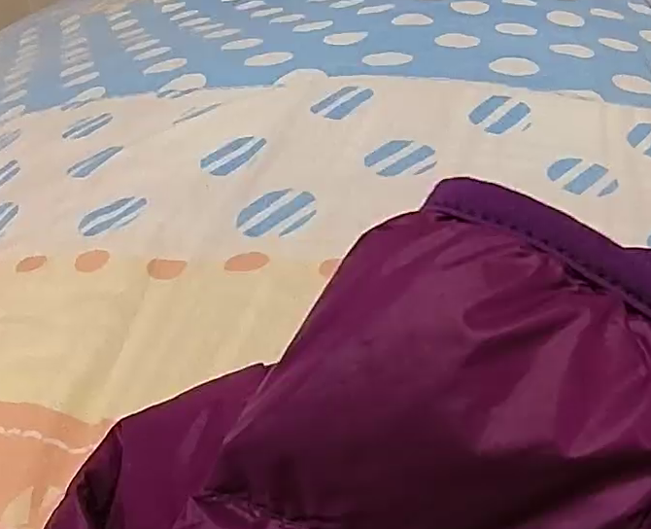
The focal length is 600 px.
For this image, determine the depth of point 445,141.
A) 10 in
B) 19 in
A)
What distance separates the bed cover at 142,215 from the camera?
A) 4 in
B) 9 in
B)
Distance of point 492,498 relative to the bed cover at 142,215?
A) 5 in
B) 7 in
B)
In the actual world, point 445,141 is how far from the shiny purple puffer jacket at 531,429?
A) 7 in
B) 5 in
A)
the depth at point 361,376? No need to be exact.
3 in
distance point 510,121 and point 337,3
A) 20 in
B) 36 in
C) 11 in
C)
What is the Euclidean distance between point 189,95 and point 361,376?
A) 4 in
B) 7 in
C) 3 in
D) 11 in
D)
